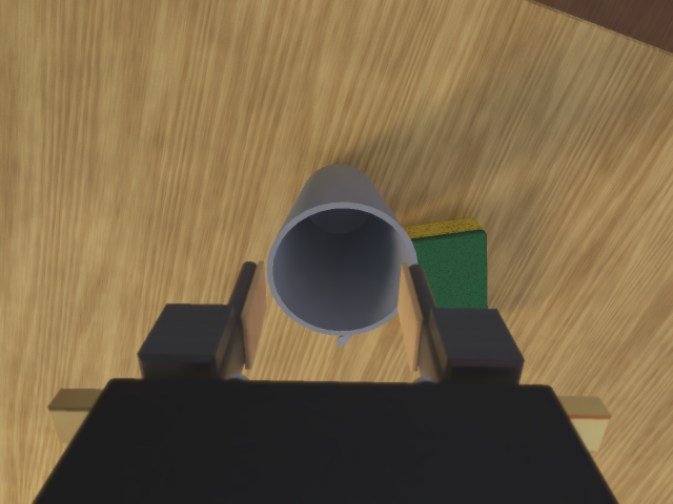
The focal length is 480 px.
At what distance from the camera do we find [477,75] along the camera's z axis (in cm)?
29.9

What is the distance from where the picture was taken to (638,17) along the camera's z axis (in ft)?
2.78

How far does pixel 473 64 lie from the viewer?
0.972ft

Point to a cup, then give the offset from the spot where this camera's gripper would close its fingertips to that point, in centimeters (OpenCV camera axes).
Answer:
[339,255], offset (0.3, -0.7, 17.5)

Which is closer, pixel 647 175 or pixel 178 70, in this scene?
pixel 178 70

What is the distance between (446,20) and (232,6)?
126mm

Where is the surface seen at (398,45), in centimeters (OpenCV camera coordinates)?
(3.7, -12.5, 29.1)

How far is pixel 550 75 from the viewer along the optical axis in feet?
0.98

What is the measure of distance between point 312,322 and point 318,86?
0.15 metres

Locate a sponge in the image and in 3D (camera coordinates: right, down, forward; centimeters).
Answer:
(453, 261), at (7.9, 0.7, 32.4)

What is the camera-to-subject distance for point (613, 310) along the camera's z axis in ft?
1.23

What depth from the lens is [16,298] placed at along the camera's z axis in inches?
14.35

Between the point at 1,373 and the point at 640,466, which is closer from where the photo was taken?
the point at 1,373

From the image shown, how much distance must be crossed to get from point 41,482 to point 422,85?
483 mm

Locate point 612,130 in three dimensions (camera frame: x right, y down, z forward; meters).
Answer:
(0.180, -0.079, 0.315)

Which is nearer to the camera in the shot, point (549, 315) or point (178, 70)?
point (178, 70)

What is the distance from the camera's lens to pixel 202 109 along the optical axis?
0.31 m

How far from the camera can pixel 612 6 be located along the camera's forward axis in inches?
33.01

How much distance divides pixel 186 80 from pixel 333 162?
10.5cm
